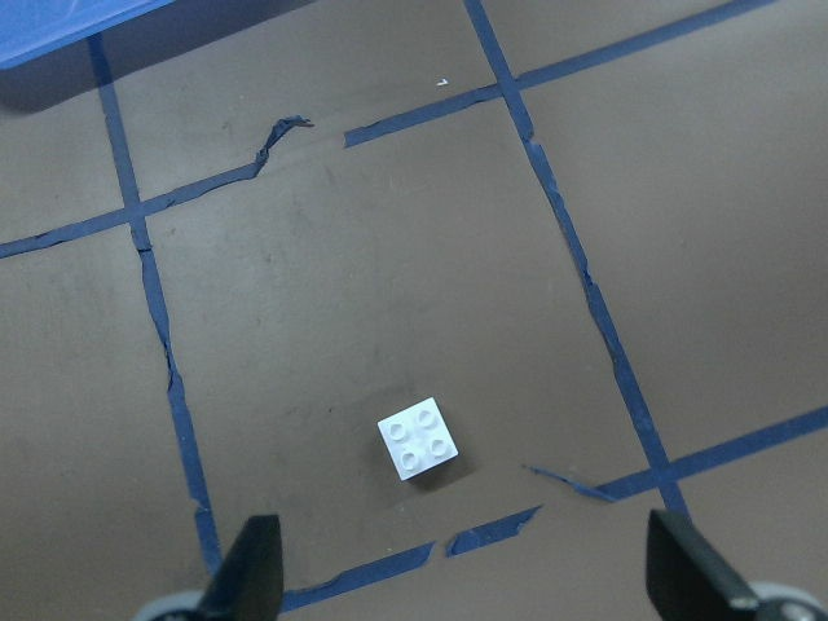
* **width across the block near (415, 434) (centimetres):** 3.1
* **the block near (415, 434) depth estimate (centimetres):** 30.4
